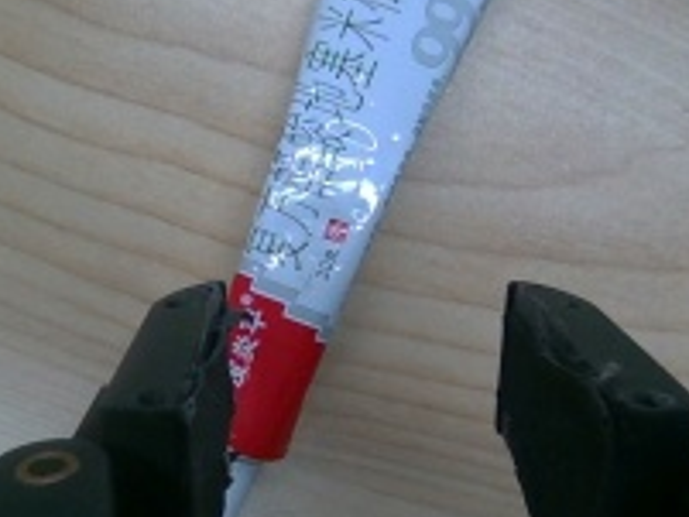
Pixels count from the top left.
Estimate the camera's range to the point at [56, 330]. Reply in plain English. I'd estimate 5.6 inches.
Estimate the distance from the camera to the point at [433, 323]. Reply in plain English. Its depth is about 5.8 inches.
What's the camera's distance to the point at [73, 213]? Reply in plain English. Roughly 5.6 inches.
Need depth of the point at [11, 220] from the camera. Reply in plain English. Somewhere near 5.5 inches.
How far away does the point at [296, 282] sit from the point where this was shot? Reply in plain English. Close to 4.8 inches.
Depth reading at the point at [447, 364]? Reply in plain English. Roughly 5.8 inches.
what depth is the point at [416, 25] at
Reply in plain English. 5.1 inches, roughly.
